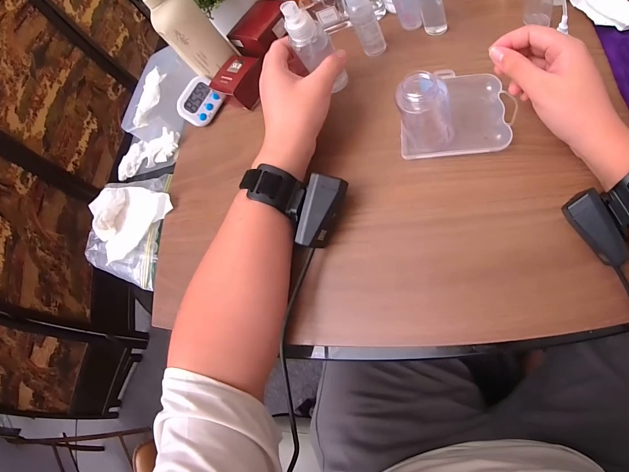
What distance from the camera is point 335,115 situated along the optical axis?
40.1 centimetres

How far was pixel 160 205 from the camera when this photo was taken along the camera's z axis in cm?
47.6

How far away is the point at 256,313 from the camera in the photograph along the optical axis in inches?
12.06

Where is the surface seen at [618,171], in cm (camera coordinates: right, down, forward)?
(23.0, -4.7, 18.8)

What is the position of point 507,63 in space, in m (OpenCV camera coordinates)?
(0.155, -0.144, 0.231)

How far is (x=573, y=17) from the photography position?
29.6 cm

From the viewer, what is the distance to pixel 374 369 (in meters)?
0.450

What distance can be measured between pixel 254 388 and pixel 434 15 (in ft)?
1.538

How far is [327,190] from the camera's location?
32.1cm

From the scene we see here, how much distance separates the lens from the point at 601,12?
25.4 centimetres

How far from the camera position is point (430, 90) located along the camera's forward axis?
268 millimetres

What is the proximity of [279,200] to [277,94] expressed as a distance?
0.346ft

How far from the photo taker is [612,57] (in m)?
0.253

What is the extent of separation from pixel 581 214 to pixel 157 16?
1.746 ft

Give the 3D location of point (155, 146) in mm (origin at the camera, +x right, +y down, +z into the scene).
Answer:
(-283, -145, 549)
